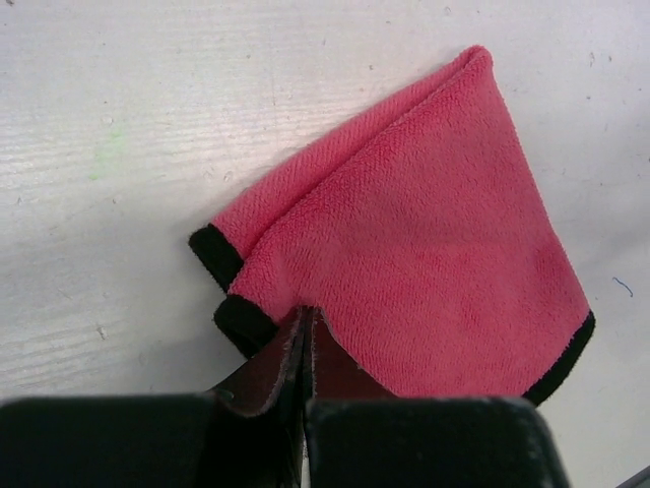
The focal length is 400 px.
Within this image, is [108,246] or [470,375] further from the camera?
[470,375]

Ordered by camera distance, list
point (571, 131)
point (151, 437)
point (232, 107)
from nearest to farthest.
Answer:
point (151, 437), point (232, 107), point (571, 131)

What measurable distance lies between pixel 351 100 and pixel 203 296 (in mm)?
95

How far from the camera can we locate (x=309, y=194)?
0.469 ft

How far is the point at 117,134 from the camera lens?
0.419 feet

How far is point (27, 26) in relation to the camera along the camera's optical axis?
116 mm

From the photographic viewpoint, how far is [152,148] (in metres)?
0.13

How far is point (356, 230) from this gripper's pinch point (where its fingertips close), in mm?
35

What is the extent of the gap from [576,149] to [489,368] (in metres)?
0.13

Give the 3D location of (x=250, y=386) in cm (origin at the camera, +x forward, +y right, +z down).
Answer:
(7.8, -1.6, 2.7)

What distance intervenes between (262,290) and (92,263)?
0.183 ft

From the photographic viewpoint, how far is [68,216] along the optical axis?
0.12 m

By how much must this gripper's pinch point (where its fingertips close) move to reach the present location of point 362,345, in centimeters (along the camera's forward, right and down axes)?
(0.8, 2.0, 1.4)

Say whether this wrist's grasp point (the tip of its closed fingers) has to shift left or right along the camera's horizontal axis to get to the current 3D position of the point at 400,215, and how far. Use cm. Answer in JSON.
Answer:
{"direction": "right", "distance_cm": 3.5}

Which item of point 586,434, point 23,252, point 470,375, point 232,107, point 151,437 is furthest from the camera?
point 586,434

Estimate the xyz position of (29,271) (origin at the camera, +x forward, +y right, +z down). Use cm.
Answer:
(12.2, -9.4, 0.8)

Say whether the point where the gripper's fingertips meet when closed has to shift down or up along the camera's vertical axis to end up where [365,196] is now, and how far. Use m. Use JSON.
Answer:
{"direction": "up", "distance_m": 0.043}

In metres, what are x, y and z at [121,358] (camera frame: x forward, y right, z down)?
(0.134, -0.072, 0.038)

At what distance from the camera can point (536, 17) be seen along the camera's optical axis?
0.633 ft

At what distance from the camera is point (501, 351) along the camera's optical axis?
182mm

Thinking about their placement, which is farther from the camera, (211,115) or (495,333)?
(495,333)

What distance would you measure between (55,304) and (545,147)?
22.5cm

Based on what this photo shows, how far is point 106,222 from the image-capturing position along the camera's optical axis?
0.13 metres

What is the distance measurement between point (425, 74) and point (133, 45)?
11.4 cm

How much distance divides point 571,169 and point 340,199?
0.15 metres

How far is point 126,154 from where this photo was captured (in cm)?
12.9
